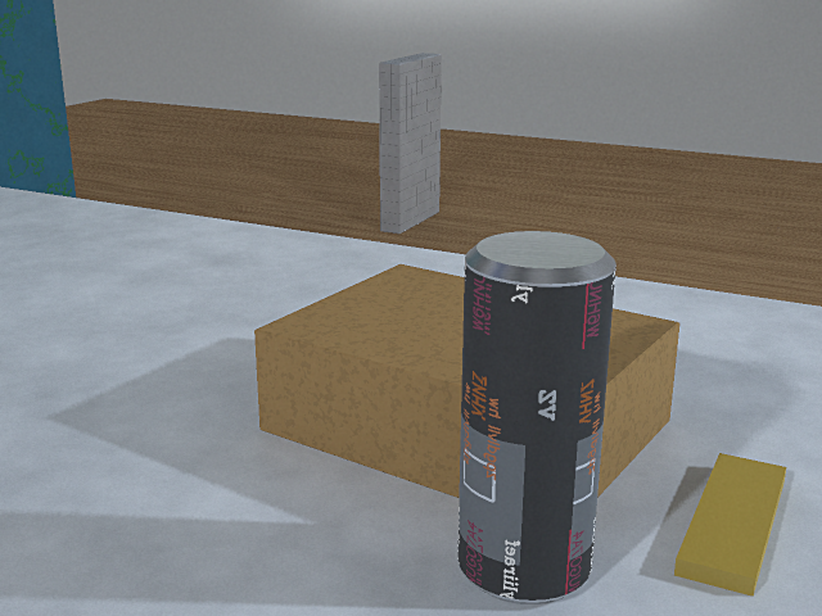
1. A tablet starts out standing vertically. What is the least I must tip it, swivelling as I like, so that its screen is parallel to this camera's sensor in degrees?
20
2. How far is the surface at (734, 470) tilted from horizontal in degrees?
0
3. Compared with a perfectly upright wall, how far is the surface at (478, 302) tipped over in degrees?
0
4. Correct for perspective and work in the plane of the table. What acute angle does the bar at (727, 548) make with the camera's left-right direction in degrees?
64
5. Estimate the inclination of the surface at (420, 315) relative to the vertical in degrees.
90
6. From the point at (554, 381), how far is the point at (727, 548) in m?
0.12
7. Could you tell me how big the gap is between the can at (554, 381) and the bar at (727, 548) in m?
0.03
